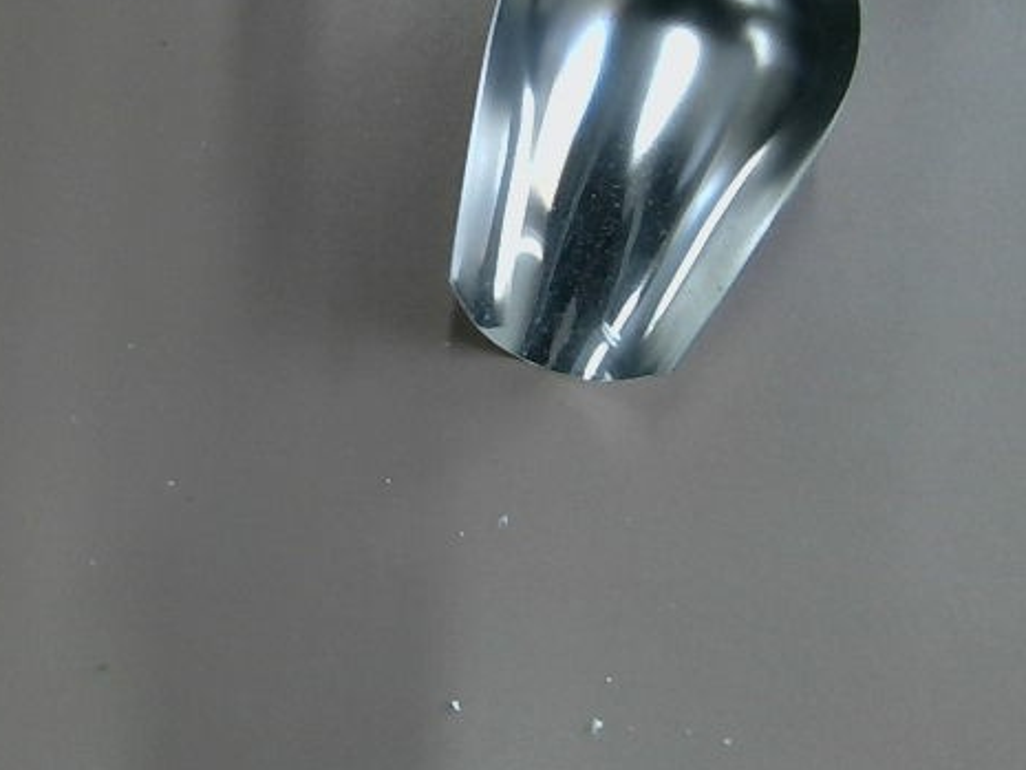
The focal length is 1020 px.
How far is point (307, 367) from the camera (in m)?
0.313
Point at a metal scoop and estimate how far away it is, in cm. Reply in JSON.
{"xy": [674, 27], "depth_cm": 29.1}
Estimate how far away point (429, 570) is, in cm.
30.3
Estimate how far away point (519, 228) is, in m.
0.297
